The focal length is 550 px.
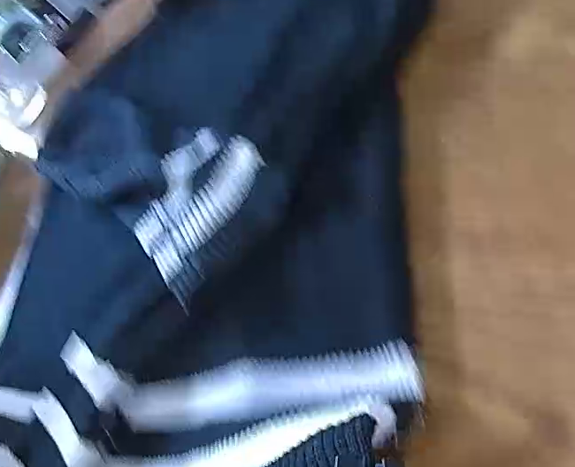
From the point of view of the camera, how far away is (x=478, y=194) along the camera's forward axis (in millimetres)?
214

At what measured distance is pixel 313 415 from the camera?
7.06 inches

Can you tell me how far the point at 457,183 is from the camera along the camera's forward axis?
22.3cm

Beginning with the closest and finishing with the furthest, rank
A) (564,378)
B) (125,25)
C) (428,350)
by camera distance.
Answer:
(564,378)
(428,350)
(125,25)

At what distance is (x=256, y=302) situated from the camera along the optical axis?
0.753 feet

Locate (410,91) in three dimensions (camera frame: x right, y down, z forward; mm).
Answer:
(61, -75, 273)

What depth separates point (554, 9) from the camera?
24.8cm

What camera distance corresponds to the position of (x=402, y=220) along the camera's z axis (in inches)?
8.85

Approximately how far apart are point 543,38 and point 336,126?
4.50 inches

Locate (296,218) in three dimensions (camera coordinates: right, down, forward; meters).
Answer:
(0.004, -0.007, 0.246)

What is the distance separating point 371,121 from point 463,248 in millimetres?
86

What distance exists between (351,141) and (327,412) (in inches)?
5.22

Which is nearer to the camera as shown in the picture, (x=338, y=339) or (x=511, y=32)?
(x=338, y=339)

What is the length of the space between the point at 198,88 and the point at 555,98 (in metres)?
0.23

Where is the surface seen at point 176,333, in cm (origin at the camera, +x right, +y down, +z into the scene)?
(-5.0, 4.4, 23.9)

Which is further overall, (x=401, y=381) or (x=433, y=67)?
(x=433, y=67)

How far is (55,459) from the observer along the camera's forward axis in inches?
8.79

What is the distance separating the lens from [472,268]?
0.20 m

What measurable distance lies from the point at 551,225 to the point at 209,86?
0.24 metres

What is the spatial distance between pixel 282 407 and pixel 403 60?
198mm

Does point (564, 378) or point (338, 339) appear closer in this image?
point (564, 378)

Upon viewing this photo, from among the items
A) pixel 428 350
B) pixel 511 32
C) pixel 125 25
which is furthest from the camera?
pixel 125 25

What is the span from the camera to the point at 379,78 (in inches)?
10.82
